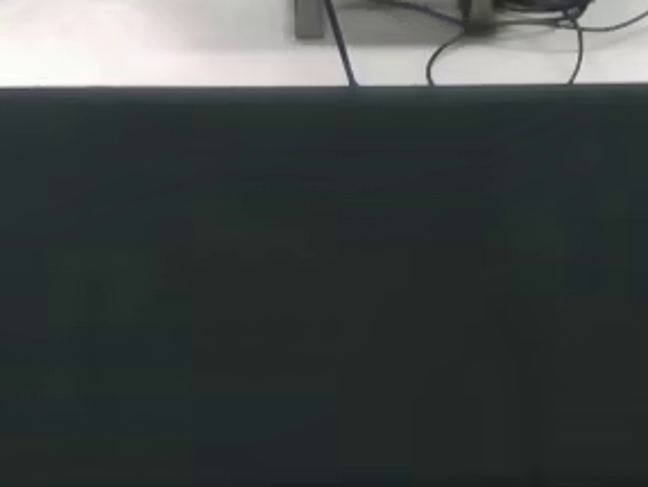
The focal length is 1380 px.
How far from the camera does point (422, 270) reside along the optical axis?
2.391ft

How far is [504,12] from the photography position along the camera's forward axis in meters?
2.503

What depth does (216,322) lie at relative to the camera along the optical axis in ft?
2.283

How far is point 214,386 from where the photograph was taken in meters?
0.658

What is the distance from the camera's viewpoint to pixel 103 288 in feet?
2.352

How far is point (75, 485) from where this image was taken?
608 millimetres

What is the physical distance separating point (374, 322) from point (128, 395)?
13.0 centimetres

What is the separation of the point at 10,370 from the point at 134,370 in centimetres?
6.0

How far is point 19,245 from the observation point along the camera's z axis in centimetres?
74.6

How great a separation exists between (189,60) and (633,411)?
1.786 m

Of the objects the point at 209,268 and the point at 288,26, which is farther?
the point at 288,26

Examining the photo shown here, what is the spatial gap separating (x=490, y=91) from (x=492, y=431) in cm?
29.9

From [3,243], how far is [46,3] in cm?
182.5

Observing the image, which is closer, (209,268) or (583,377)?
(583,377)

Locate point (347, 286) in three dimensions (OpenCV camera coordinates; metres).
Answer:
(0.012, 0.022, 0.719)

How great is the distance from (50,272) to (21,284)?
1.6cm

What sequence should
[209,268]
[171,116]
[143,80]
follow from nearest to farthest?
[209,268] → [171,116] → [143,80]

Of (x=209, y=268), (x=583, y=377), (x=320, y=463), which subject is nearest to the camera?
(x=320, y=463)

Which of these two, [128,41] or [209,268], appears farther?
[128,41]

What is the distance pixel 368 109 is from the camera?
85.5 centimetres

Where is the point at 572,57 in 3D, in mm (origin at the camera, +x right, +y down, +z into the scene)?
(421, -314, 2381)

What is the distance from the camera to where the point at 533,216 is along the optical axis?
0.767 metres

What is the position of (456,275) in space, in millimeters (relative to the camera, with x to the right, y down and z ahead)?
(70, 17, 727)
